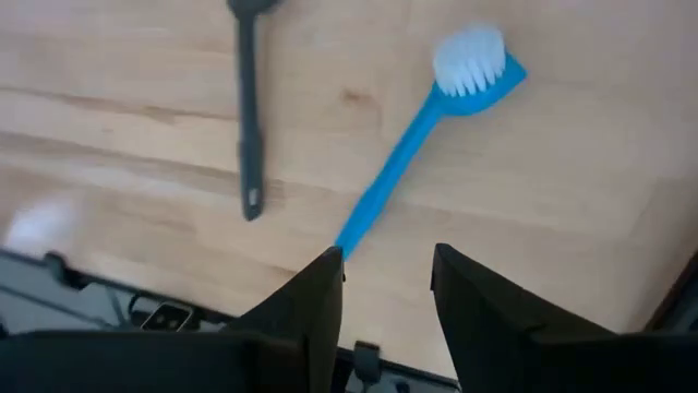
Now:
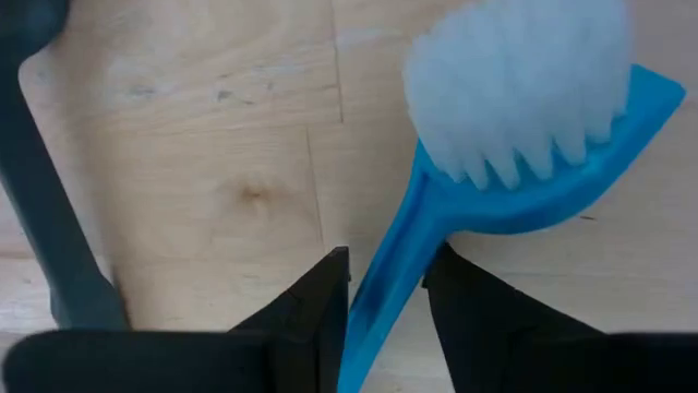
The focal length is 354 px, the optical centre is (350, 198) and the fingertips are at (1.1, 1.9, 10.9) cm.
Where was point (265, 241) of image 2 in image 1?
[351, 121]
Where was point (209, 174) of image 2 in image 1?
[331, 83]
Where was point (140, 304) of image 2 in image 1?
[272, 150]
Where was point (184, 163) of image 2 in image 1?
[319, 76]
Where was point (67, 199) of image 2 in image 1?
[255, 88]
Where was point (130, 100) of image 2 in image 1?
[299, 41]
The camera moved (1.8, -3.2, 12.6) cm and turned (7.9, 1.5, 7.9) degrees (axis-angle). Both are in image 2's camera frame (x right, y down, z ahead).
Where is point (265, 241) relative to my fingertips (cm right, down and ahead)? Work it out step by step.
In image 1: (351, 121)
Lens distortion: small
With the camera's turn undone = (351, 121) rotated by (-7.9, -1.5, -7.9) degrees = (335, 172)
Shift in x = 335 − 265 = 70 px
Pixels from centre = 335 − 350 = -15 px
Depth = (focal length × move right − pixels from centre × move ahead) ÷ shift = (354 × 1.8 − (-15) × 12.6) ÷ 70 = (637.2 − (-189)) ÷ 70 = 826.2 ÷ 70 = 11.8 cm
Right of the camera = (x − centre x) × depth ÷ focal length = (265 − 350) × 11.8 ÷ 354 = -2.8 cm
Down from the camera = (y − centre y) × depth ÷ focal length = (241 − 198) × 11.8 ÷ 354 = 1.4 cm
From the fingertips = (right, down, depth) − fingertips = (-2.8, 1.4, 11.8) − (1.1, 1.9, 10.9) = (-3.9, -0.5, 0.9) cm
Would the fingertips close on that exact spot? maybe
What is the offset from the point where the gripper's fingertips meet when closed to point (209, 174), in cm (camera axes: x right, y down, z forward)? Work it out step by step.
In image 1: (331, 83)
Lens distortion: small
With the camera's turn undone = (331, 83) rotated by (-7.9, -1.5, -7.9) degrees = (311, 139)
Shift in x = 311 − 209 = 102 px
Pixels from centre = 311 − 350 = -39 px
Depth = (focal length × move right − pixels from centre × move ahead) ÷ shift = (354 × 1.8 − (-39) × 12.6) ÷ 102 = (637.2 − (-491.4)) ÷ 102 = 1128.6 ÷ 102 = 11.1 cm
Right of the camera = (x − centre x) × depth ÷ focal length = (209 − 350) × 11.1 ÷ 354 = -4.4 cm
Down from the camera = (y − centre y) × depth ÷ focal length = (174 − 198) × 11.1 ÷ 354 = -0.8 cm
From the fingertips = (right, down, depth) − fingertips = (-4.4, -0.8, 11.1) − (1.1, 1.9, 10.9) = (-5.5, -2.7, 0.2) cm
Would the fingertips close on that exact spot? no
